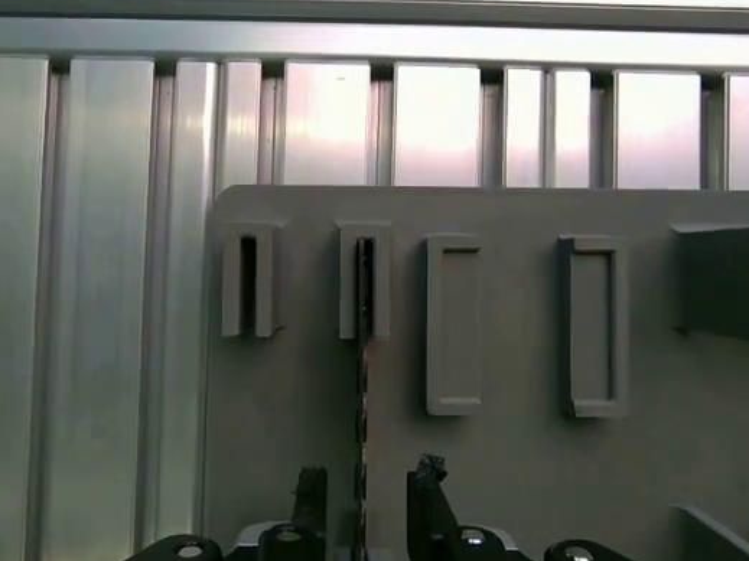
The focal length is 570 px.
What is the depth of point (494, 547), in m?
0.107
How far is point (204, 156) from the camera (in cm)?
20.6
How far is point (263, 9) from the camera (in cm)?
20.7
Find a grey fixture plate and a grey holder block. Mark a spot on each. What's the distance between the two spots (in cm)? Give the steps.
Grey fixture plate: at (534, 361), depth ≈ 19.5 cm
Grey holder block: at (592, 260), depth ≈ 18.7 cm
Offset across the image ≈ 3.8 cm
Depth offset = 19.5 - 18.7 = 0.8 cm
Total distance = √(offset across the image² + depth offset²) = √(3.8² + 0.8²) = 3.9 cm
